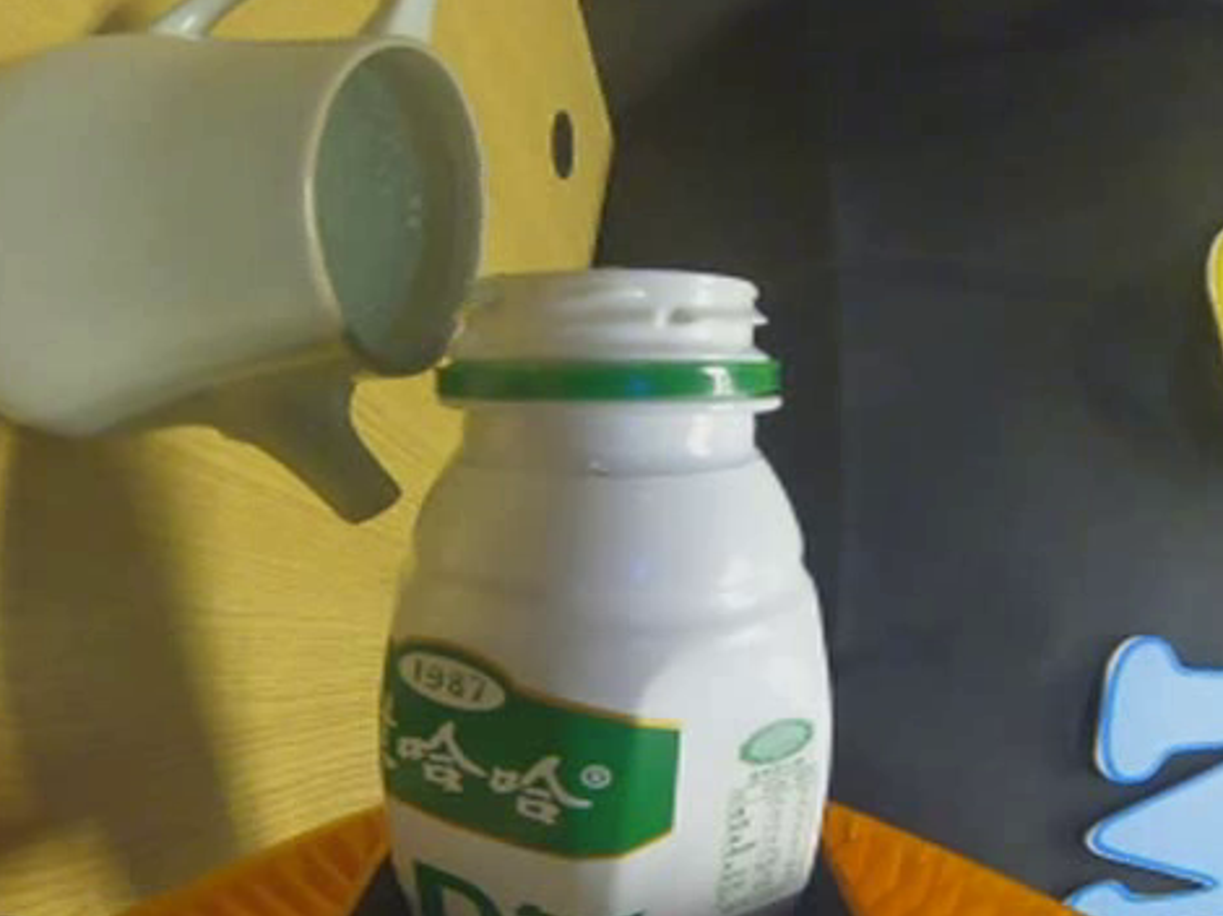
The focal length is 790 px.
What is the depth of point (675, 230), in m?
0.54
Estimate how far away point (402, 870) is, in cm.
10.7
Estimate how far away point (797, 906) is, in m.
0.11
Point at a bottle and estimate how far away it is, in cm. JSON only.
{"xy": [610, 727], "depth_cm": 8.2}
